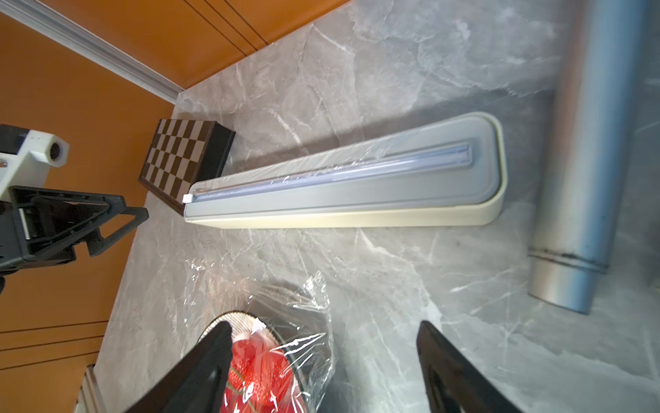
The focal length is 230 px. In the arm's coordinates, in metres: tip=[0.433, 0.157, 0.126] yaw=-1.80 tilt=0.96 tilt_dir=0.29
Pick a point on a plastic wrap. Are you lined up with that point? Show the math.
Plastic wrap: at (276, 313)
Spot straight below the gripper: (408, 311)
Gap right in the picture: about -0.150 m
Gap up in the picture: about -0.011 m
Picture right, in the arm's axes = (cos(yaw), sin(yaw)) = (cos(-1.80), sin(-1.80)) = (-0.227, -0.974)
Picture up, in the arm's axes = (-sin(yaw), cos(yaw)) = (0.974, -0.227)
Move = gap right * picture right + gap up * picture up = -0.150 * (-0.227, -0.974) + (-0.011) * (0.974, -0.227) = (0.023, 0.149) m
New position = tip + move = (0.433, 0.157) + (0.023, 0.149) = (0.456, 0.306) m
Length of the move = sqrt(0.023^2 + 0.149^2) = 0.151 m
Lined up (within 0.02 m)? 0.151 >= 0.02, so no
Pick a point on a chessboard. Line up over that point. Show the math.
Chessboard: at (189, 151)
Spot straight below the gripper: (408, 311)
Gap right in the picture: about -0.364 m
Gap up in the picture: about 0.234 m
Picture right, in the arm's axes = (cos(yaw), sin(yaw)) = (cos(-1.80), sin(-1.80)) = (-0.227, -0.974)
Picture up, in the arm's axes = (-sin(yaw), cos(yaw)) = (0.974, -0.227)
Move = gap right * picture right + gap up * picture up = -0.364 * (-0.227, -0.974) + 0.234 * (0.974, -0.227) = (0.311, 0.301) m
New position = tip + move = (0.433, 0.157) + (0.311, 0.301) = (0.744, 0.458) m
Length of the move = sqrt(0.311^2 + 0.301^2) = 0.433 m
Lined up before moving (within 0.02 m)? 0.433 >= 0.02, so no
